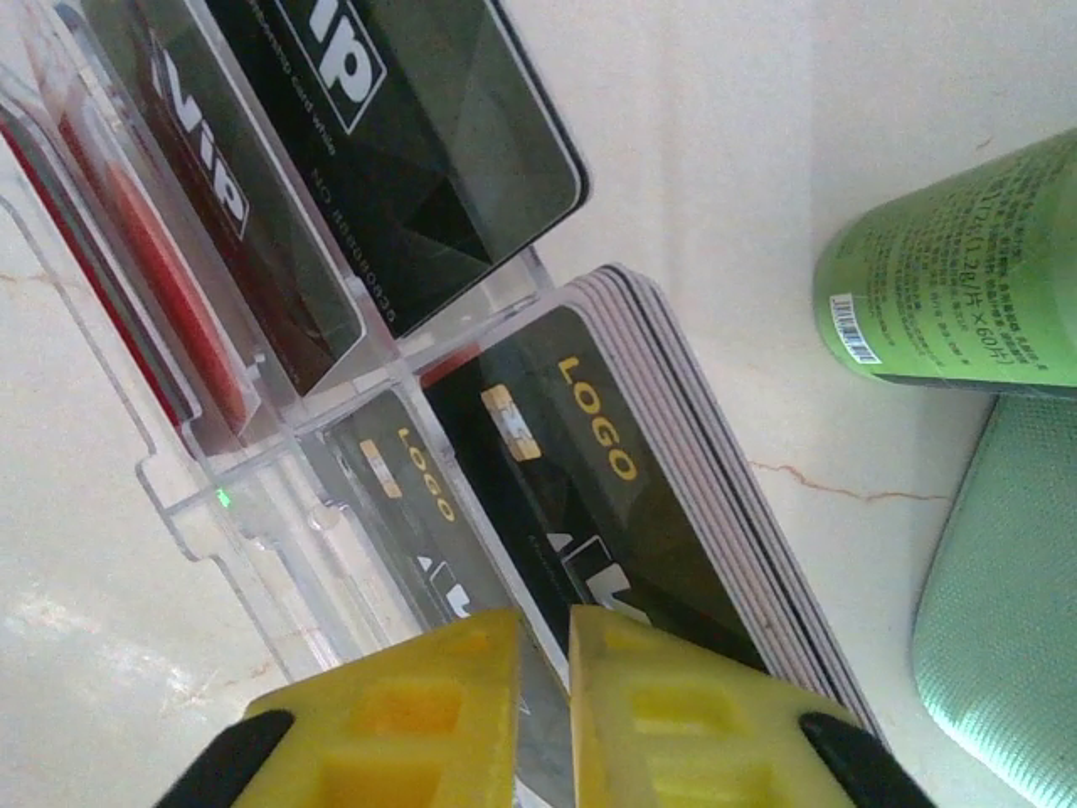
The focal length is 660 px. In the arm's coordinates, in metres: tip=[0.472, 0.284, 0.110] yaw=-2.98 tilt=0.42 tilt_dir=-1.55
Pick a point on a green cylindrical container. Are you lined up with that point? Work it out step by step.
Green cylindrical container: at (948, 287)
Spot straight below the gripper: (544, 635)
Offset right in the picture: about 0.078 m
Offset up in the picture: about 0.055 m
Picture right, in the arm's axes = (cos(yaw), sin(yaw)) = (cos(-2.98), sin(-2.98)) = (-0.987, -0.161)
Picture up, in the arm's axes = (-sin(yaw), cos(yaw)) = (0.161, -0.987)
Move = offset right * picture right + offset up * picture up = 0.078 * (-0.987, -0.161) + 0.055 * (0.161, -0.987) = (-0.068, -0.067) m
Target = tip + move = (0.472, 0.284) + (-0.068, -0.067) = (0.404, 0.217) m
Length of the move = sqrt((-0.068)^2 + (-0.067)^2) = 0.095 m
Lined up (within 0.02 m)? 0.095 >= 0.02, so no
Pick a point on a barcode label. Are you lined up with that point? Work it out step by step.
Barcode label: at (843, 312)
Spot straight below the gripper: (544, 635)
Offset right in the picture: about 0.080 m
Offset up in the picture: about 0.054 m
Picture right, in the arm's axes = (cos(yaw), sin(yaw)) = (cos(-2.98), sin(-2.98)) = (-0.987, -0.161)
Picture up, in the arm's axes = (-sin(yaw), cos(yaw)) = (0.161, -0.987)
Move = offset right * picture right + offset up * picture up = 0.080 * (-0.987, -0.161) + 0.054 * (0.161, -0.987) = (-0.070, -0.066) m
Target = tip + move = (0.472, 0.284) + (-0.070, -0.066) = (0.402, 0.218) m
Length of the move = sqrt((-0.070)^2 + (-0.066)^2) = 0.096 m
Lined up (within 0.02 m)? 0.096 >= 0.02, so no
